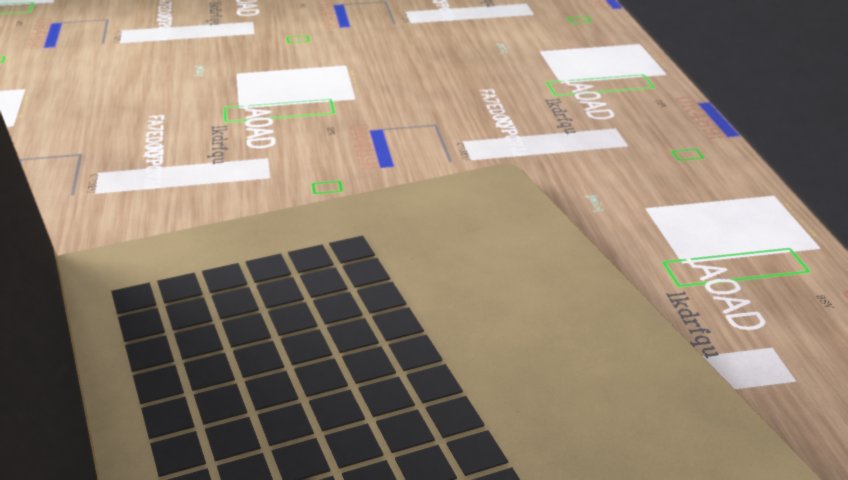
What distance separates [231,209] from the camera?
50.6 centimetres

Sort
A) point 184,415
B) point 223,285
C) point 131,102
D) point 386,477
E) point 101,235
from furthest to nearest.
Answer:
1. point 131,102
2. point 101,235
3. point 223,285
4. point 184,415
5. point 386,477

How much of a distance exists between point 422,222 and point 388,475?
15.7cm

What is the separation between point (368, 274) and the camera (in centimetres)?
43.8

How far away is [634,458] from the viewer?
1.151 feet

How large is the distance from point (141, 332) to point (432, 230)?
0.137m

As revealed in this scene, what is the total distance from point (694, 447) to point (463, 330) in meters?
0.101

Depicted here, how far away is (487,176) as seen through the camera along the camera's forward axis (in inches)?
20.03

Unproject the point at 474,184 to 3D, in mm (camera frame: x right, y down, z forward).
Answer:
(25, -27, 502)

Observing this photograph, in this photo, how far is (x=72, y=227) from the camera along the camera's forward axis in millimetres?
492

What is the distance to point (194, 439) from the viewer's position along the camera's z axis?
357 mm

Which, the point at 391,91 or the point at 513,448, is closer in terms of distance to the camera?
the point at 513,448

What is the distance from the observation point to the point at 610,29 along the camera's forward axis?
69.5 cm

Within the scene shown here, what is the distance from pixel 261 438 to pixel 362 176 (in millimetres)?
203

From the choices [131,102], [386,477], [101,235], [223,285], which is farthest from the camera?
[131,102]

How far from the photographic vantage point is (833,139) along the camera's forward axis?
79.05 inches

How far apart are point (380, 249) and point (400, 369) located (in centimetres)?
8.1

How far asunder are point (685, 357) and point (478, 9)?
39.5cm

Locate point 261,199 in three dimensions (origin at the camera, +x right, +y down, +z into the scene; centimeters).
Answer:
(-8.1, -2.0, 51.3)

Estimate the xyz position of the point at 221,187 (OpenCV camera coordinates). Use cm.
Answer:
(-10.3, -2.7, 52.3)

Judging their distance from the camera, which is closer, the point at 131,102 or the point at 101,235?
the point at 101,235

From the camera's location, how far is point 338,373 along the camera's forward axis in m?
0.386
